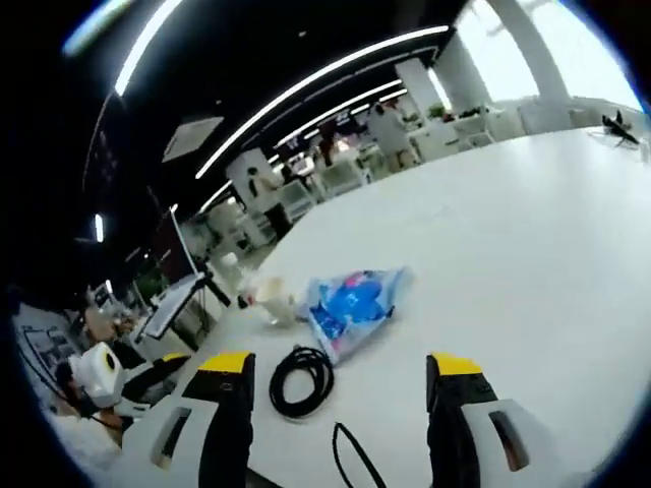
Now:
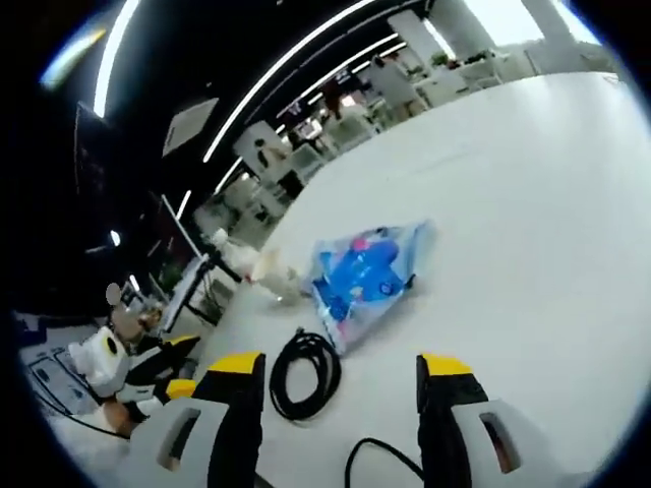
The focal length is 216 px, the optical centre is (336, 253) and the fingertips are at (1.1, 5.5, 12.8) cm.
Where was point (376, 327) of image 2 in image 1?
[364, 344]
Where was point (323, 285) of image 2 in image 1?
[320, 311]
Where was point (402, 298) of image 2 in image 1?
[383, 323]
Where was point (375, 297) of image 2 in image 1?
[363, 321]
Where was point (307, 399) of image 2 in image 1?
[304, 400]
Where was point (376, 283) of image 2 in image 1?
[364, 311]
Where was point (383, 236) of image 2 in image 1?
[370, 277]
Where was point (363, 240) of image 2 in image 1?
[354, 279]
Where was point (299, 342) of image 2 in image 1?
[297, 355]
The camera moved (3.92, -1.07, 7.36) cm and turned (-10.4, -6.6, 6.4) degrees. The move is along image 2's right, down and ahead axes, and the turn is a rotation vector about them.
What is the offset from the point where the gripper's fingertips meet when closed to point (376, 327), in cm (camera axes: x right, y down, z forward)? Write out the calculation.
In image 1: (364, 344)
Lens distortion: too large to triangulate
Estimated depth ~ 22.6 cm
Right of the camera ~ 4.4 cm
Down from the camera ~ 8.2 cm
From the fingertips = (right, down, depth) - fingertips = (4.4, 8.2, 22.6) - (1.1, 5.5, 12.8) = (3.3, 2.7, 9.8) cm
Would closing now pinch that exact spot? no
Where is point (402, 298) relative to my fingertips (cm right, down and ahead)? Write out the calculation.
In image 1: (383, 323)
Lens distortion: too large to triangulate
Estimated depth ~ 23.2 cm
Right of the camera ~ 7.4 cm
Down from the camera ~ 5.0 cm
From the fingertips = (right, down, depth) - fingertips = (7.4, 5.0, 23.2) - (1.1, 5.5, 12.8) = (6.3, -0.5, 10.4) cm
Would closing now pinch that exact spot? no
